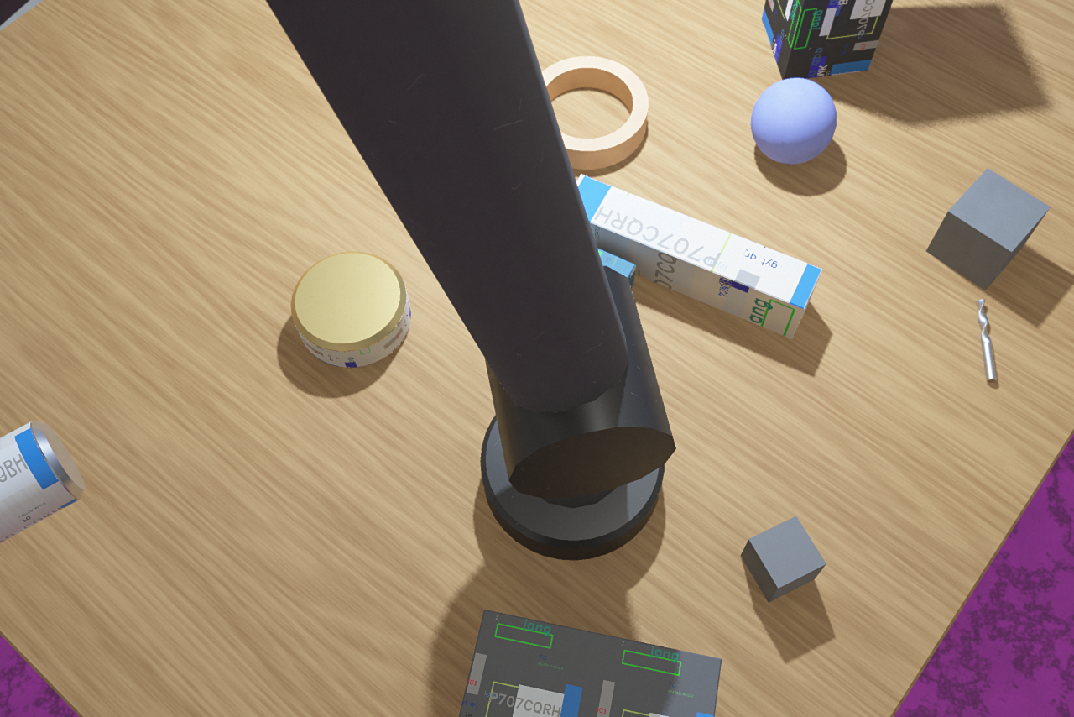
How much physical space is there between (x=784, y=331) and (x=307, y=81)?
0.461 m

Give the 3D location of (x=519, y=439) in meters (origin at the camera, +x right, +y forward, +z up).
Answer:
(-0.009, 0.558, -0.043)

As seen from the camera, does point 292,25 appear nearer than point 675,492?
Yes

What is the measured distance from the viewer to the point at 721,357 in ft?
2.532

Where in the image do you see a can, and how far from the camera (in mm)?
[351,309], 758 mm

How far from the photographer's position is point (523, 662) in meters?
0.590

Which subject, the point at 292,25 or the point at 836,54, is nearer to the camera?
the point at 292,25

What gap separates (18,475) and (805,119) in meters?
0.594

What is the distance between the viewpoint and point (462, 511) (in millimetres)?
721

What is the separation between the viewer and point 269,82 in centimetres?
90.6

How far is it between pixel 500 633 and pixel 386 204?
38.7cm

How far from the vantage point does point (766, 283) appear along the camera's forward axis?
747 mm

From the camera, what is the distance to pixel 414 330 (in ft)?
2.587

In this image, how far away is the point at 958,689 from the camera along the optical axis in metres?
1.301

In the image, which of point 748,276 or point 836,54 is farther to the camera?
point 836,54

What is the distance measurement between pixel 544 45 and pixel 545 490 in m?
0.474

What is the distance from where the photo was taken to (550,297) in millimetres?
444

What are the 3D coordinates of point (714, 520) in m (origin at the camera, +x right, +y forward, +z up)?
(0.122, 0.714, -0.111)
